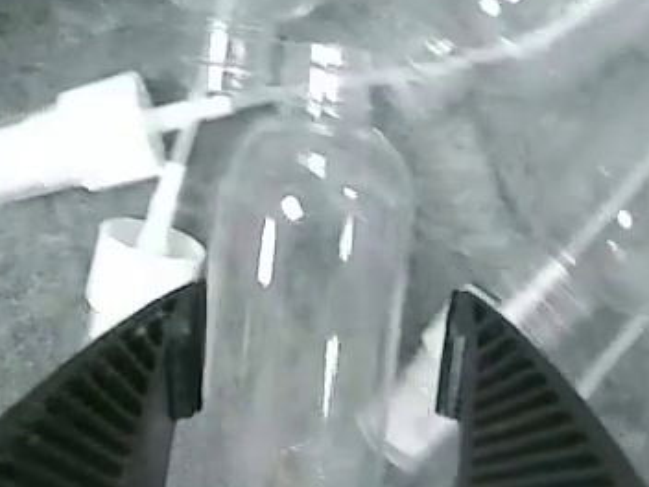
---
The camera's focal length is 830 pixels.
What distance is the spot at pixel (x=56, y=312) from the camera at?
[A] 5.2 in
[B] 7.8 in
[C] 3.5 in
[B]

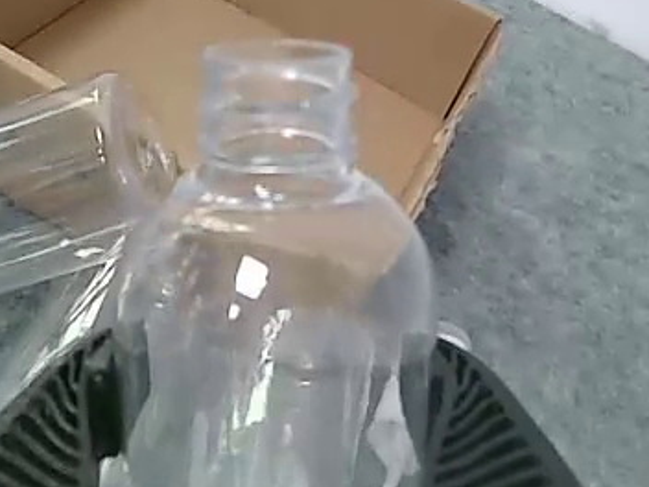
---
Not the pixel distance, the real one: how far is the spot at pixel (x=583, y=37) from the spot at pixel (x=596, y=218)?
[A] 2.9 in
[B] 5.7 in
[B]

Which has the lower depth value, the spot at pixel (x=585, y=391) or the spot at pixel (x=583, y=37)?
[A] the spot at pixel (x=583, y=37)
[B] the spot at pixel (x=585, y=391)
[B]

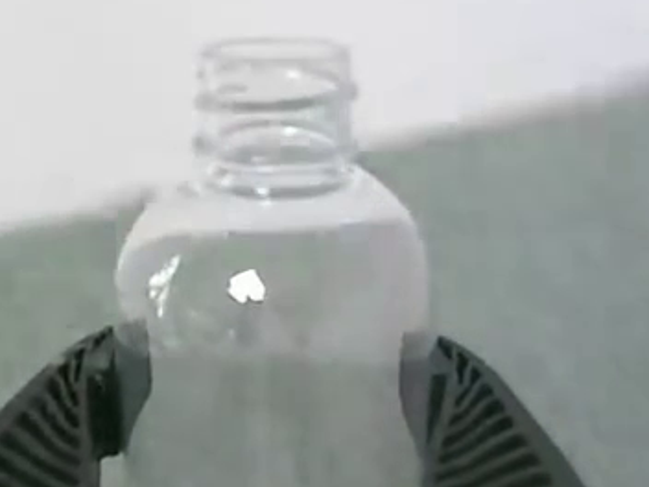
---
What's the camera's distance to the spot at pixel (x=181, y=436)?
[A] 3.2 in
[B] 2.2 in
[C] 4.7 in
[C]

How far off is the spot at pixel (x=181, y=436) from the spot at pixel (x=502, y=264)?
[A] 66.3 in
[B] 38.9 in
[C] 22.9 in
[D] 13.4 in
[D]

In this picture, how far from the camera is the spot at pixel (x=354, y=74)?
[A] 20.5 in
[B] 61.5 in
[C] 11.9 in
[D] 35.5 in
[A]

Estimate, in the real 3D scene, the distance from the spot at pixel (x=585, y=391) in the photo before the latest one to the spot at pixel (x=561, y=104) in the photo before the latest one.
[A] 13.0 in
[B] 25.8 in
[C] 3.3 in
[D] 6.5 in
[D]

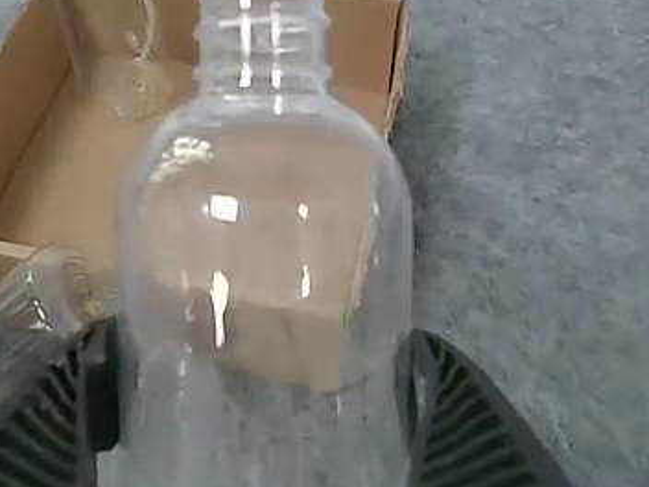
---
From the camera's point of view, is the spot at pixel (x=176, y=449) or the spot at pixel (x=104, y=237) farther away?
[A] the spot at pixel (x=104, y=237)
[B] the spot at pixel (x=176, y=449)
[A]

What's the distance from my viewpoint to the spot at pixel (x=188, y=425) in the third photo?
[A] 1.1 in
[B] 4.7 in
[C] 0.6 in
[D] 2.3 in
[B]

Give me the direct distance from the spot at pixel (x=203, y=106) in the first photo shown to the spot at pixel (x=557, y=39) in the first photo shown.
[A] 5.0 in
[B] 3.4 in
[B]

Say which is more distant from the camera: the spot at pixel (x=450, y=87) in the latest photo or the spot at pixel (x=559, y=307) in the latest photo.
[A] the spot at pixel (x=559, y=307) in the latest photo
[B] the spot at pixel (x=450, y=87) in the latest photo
[B]

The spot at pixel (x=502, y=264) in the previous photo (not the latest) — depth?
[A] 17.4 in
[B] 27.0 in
[A]

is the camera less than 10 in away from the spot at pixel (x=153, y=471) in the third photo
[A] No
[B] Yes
[B]

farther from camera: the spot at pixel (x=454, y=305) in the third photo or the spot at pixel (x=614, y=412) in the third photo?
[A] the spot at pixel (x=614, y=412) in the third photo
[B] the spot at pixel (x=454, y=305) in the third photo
[B]

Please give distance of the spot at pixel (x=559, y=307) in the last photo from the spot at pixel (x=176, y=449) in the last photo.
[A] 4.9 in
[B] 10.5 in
[B]

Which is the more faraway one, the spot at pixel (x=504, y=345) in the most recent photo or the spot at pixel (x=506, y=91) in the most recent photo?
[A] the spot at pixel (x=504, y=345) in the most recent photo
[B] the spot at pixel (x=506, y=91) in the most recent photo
[B]

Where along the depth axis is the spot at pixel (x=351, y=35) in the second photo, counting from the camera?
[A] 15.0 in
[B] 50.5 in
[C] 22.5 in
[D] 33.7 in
[A]

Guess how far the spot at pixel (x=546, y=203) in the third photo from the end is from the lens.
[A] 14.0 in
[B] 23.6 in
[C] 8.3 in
[A]

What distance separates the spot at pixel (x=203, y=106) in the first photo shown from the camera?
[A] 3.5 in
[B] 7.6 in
[B]

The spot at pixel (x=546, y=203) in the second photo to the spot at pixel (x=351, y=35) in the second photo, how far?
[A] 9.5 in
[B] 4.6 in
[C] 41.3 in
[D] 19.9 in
[B]

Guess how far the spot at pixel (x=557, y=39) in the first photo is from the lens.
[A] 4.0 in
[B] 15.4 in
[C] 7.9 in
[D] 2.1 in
[C]

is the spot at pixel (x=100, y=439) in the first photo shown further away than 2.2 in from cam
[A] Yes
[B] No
[A]

